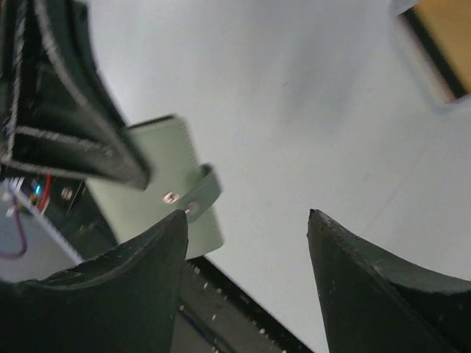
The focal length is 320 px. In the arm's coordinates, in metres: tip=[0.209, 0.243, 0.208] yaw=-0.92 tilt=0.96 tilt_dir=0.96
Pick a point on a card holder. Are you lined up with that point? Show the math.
Card holder: pixel (184, 187)
Spot straight below the gripper: (323, 196)
Offset right in the image ≈ -0.067 m
Offset up in the image ≈ 0.012 m
Image right, in the arm's axes = (cos(yaw), sin(yaw)) = (cos(-0.92), sin(-0.92)) = (0.606, -0.796)
Image up, in the arm's axes = (-sin(yaw), cos(yaw)) = (0.796, 0.606)
Move = offset right · image right + offset up · image up = -0.067 · (0.606, -0.796) + 0.012 · (0.796, 0.606) = (-0.031, 0.061) m
Target = tip + move = (0.209, 0.243) + (-0.031, 0.061) = (0.178, 0.304) m
Length of the move = √((-0.031)² + 0.061²) = 0.068 m
Lined up (within 0.02 m)? 0.068 ≥ 0.02, so no
